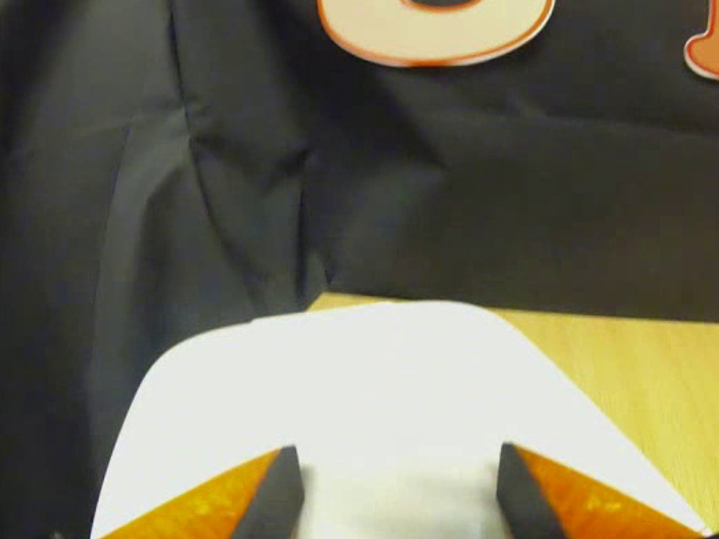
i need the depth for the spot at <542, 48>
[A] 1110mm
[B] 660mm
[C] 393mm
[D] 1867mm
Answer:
[C] 393mm
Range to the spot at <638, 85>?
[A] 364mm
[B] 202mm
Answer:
[A] 364mm
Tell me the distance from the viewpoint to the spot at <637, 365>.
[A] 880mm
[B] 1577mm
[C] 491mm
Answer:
[C] 491mm
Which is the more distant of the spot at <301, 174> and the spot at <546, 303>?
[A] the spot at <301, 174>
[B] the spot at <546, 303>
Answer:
[A] the spot at <301, 174>
